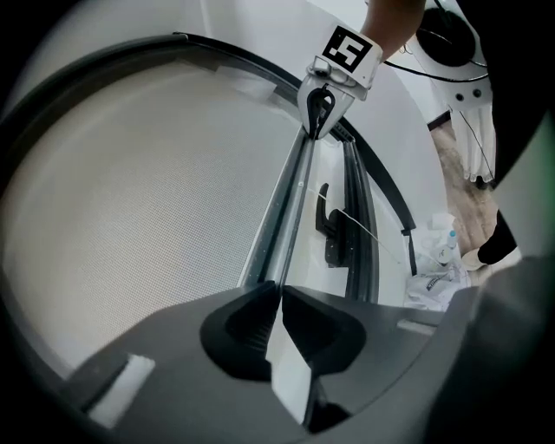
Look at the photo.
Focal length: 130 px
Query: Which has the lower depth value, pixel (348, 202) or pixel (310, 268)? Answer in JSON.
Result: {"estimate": "pixel (310, 268)"}
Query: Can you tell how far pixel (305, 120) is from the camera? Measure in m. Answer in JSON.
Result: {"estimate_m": 0.210}
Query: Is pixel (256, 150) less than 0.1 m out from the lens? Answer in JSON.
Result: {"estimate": false}
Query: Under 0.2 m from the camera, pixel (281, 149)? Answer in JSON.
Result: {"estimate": false}
